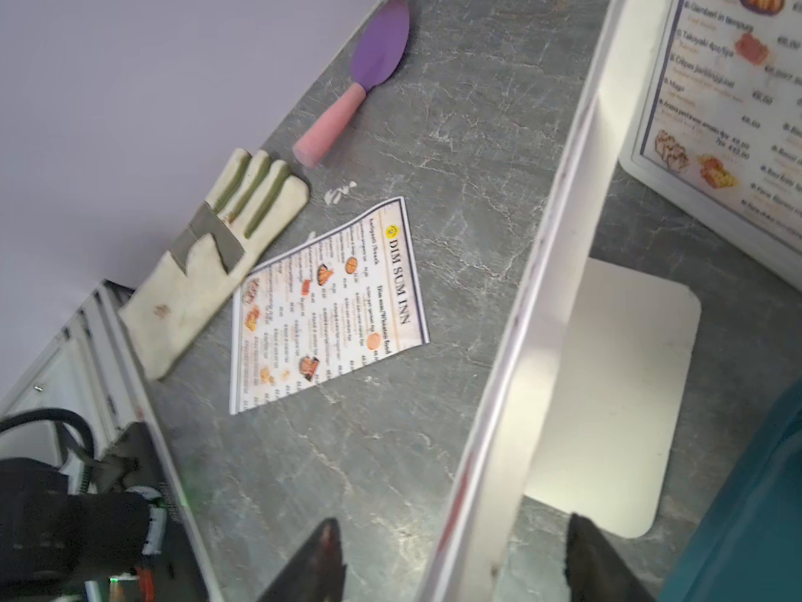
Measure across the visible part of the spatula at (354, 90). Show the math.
Real size: about 20.6 cm
Edge pixels: (308, 167), (407, 5)
Apparent size = sqrt((407 - 308)^2 + (167 - 5)^2) = 190 px
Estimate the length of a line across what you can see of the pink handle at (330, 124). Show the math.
Real size: about 10.5 cm
Edge pixels: (300, 161), (363, 87)
Apparent size = sqrt((363 - 300)^2 + (161 - 87)^2) = 97 px
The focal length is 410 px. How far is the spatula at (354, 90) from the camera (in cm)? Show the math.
Depth = focal length * real size / apparent size = 410 * 20.6 / 190 = 44.5 cm
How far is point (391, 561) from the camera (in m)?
0.282
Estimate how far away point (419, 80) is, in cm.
41.6
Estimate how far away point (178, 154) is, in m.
0.480
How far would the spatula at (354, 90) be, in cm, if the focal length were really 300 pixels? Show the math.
Depth = focal length * real size / apparent size = 300 * 20.6 / 190 = 32.5 cm
